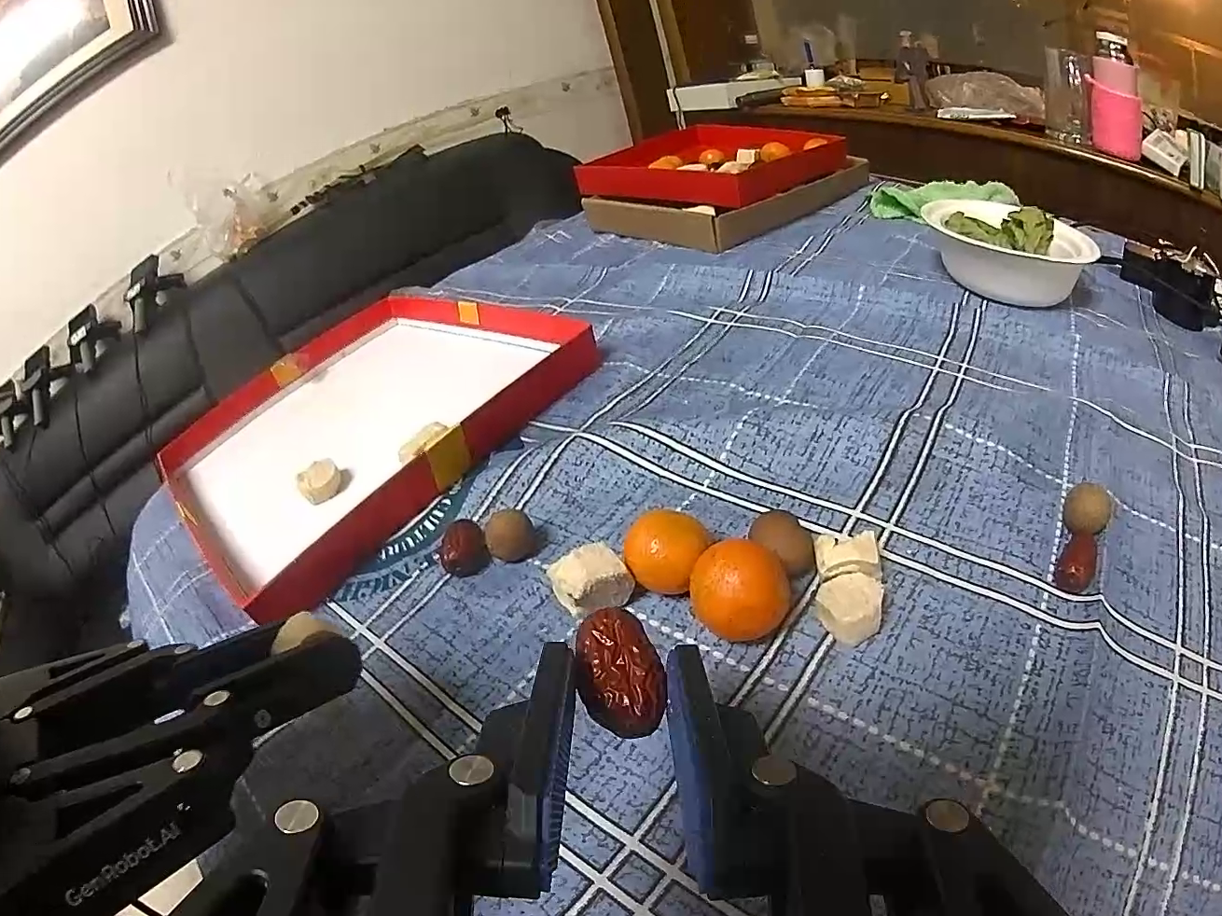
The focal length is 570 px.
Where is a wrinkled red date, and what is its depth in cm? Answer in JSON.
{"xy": [621, 677], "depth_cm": 11.8}
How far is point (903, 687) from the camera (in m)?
0.167
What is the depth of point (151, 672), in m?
0.127
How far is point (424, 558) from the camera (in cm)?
26.3
